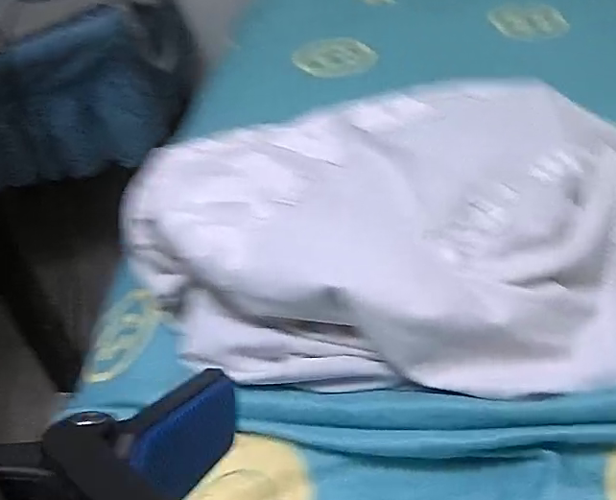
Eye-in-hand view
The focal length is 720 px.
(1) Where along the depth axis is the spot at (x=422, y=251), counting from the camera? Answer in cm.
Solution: 31 cm
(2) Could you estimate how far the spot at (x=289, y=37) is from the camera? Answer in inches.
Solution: 30 in
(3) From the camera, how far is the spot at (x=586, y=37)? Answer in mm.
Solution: 620 mm
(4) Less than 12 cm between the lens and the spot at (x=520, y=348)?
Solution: No
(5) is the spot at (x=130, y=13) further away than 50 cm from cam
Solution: Yes
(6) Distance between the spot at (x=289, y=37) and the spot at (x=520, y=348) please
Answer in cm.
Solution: 56 cm
